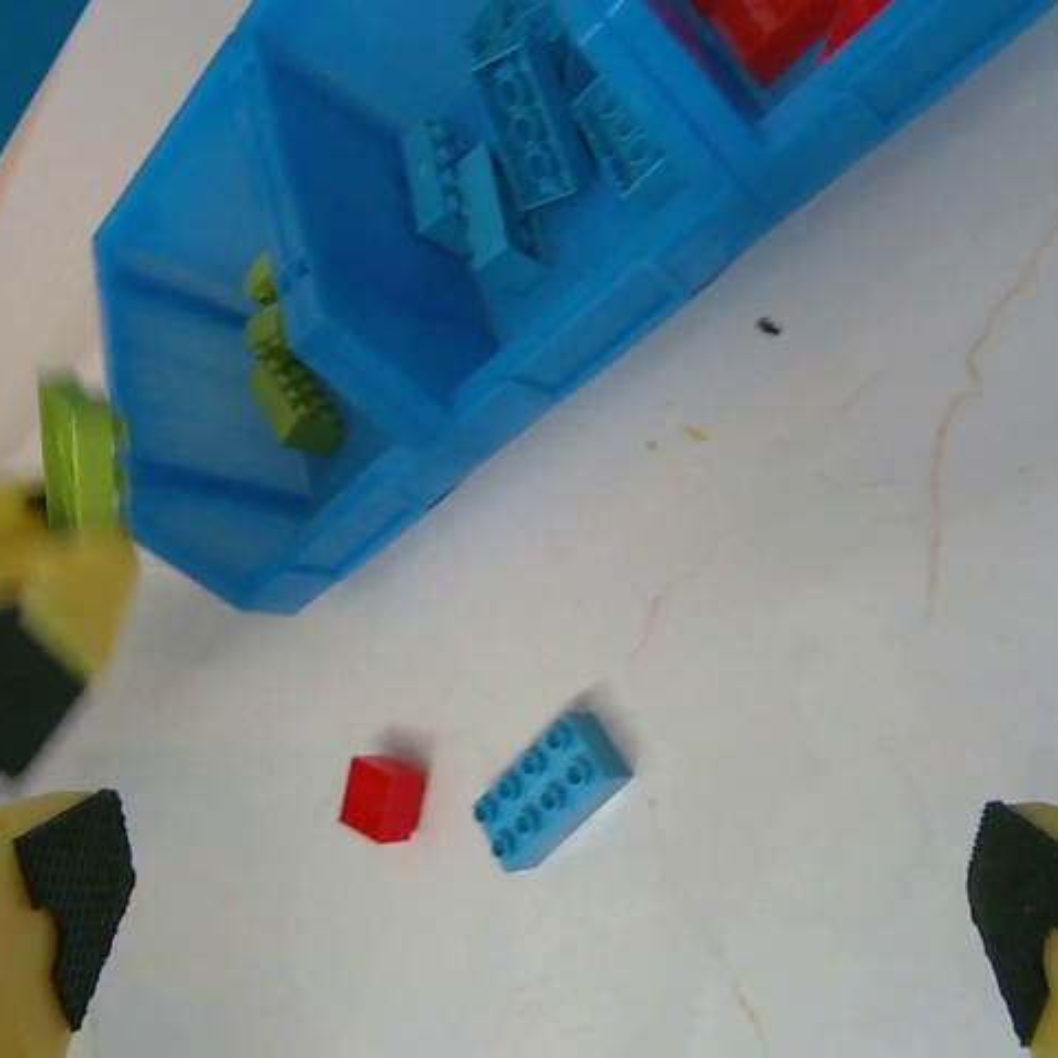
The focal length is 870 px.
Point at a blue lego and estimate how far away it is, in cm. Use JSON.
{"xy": [574, 770], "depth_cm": 33.0}
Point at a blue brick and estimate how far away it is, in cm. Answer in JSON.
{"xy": [521, 87], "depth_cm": 38.2}
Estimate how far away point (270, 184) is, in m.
0.370
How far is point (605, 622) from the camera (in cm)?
35.6
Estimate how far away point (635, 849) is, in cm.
32.9
